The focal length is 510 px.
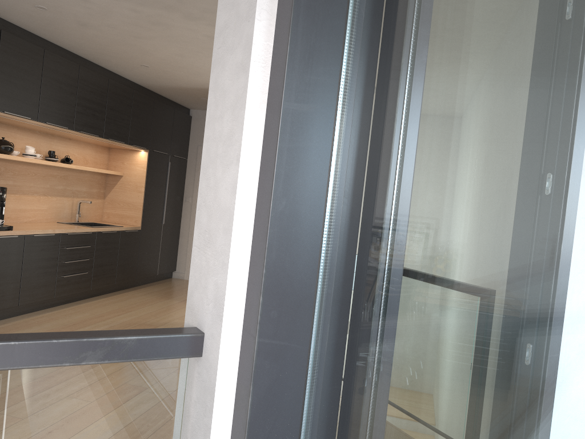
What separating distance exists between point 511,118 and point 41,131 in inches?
230

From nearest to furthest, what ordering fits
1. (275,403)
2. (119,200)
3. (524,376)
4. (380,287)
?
(524,376) → (380,287) → (275,403) → (119,200)

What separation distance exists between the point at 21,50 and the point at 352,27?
455 cm

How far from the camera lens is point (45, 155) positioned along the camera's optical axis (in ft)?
19.1

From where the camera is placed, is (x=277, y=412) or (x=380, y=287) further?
(x=277, y=412)

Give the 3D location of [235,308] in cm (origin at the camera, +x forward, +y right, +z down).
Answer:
(98, -11, 17)

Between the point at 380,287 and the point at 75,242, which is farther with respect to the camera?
the point at 75,242

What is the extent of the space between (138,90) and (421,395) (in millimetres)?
6497

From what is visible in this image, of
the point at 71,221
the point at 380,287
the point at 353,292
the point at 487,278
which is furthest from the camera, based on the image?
the point at 71,221

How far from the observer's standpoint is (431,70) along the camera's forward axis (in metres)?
0.79

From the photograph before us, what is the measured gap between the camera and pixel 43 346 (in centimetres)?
88

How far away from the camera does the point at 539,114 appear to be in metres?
0.63

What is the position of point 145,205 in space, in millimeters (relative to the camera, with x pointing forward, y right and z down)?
(6970, -2016, -193)

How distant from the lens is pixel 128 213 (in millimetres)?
6939

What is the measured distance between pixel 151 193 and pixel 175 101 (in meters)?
1.46

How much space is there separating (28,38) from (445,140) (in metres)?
5.00

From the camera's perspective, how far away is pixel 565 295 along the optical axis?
1.91 feet

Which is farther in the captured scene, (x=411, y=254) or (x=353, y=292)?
(x=353, y=292)

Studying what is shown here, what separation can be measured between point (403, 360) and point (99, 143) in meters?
6.25

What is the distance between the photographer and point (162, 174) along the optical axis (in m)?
7.32

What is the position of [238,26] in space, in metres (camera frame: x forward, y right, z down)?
(1.01, -0.11, -0.38)

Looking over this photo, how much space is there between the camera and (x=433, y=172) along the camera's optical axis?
767 mm

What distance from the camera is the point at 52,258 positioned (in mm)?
5264
